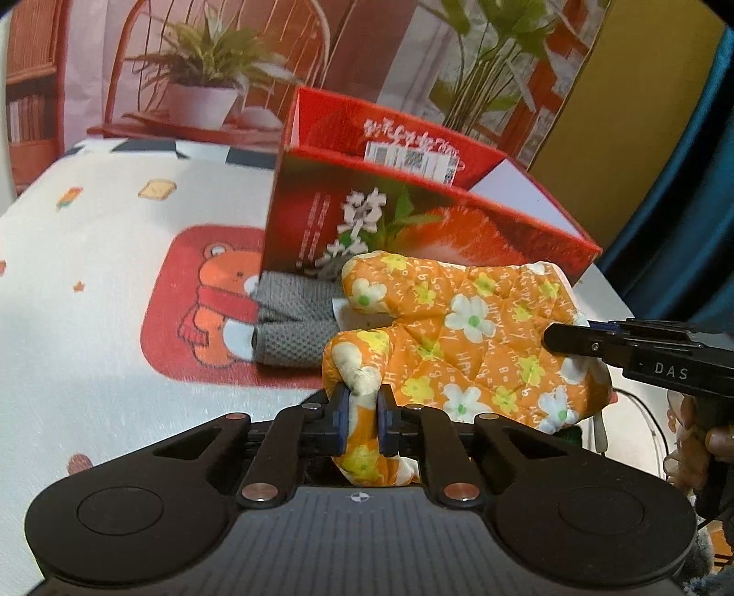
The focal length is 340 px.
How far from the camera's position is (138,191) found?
30.5cm

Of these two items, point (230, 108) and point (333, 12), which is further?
point (230, 108)

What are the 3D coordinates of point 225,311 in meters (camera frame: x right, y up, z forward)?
(-0.101, -0.005, 0.239)

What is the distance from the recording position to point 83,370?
0.534 feet

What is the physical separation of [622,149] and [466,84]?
0.394 meters

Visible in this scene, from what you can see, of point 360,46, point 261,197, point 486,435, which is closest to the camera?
point 486,435

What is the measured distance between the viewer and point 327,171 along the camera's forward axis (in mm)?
191

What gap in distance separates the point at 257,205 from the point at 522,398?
0.315 m

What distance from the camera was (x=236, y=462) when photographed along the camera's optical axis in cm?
7.6

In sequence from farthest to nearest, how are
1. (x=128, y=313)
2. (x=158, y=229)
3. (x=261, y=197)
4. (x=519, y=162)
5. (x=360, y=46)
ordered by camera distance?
(x=519, y=162) > (x=360, y=46) > (x=261, y=197) > (x=158, y=229) > (x=128, y=313)

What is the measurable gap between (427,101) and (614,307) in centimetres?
50.6

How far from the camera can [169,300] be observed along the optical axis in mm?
227

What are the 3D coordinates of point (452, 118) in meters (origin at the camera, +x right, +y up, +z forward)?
(0.176, 0.363, 0.583)

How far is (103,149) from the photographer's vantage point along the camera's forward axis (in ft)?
1.158

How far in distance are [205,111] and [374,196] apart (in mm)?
502

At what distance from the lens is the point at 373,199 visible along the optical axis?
0.684 ft

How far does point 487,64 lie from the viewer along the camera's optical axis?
49.7cm

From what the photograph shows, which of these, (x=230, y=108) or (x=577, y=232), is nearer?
(x=577, y=232)

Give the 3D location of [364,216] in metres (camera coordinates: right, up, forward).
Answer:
(0.001, 0.057, 0.217)

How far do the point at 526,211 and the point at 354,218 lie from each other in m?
0.245

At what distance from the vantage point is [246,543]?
0.043 metres

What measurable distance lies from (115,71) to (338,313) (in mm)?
631

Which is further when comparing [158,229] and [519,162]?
[519,162]
